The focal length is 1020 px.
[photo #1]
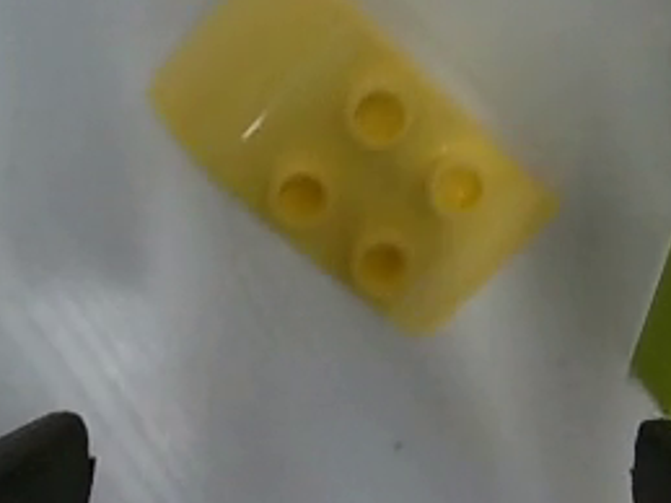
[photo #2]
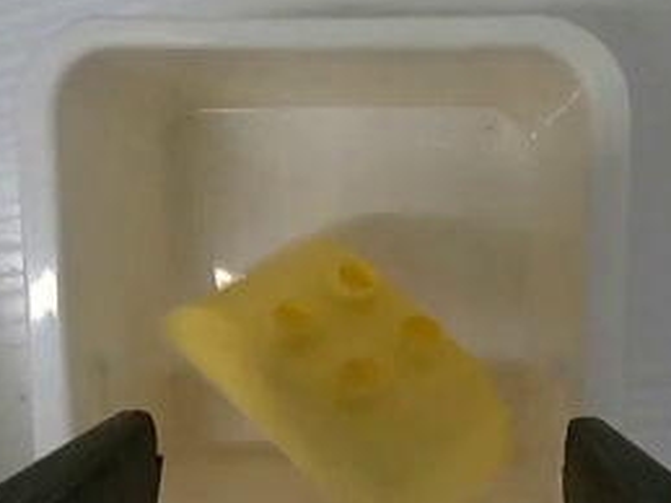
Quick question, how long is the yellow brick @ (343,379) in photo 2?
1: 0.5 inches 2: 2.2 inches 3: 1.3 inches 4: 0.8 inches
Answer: 2
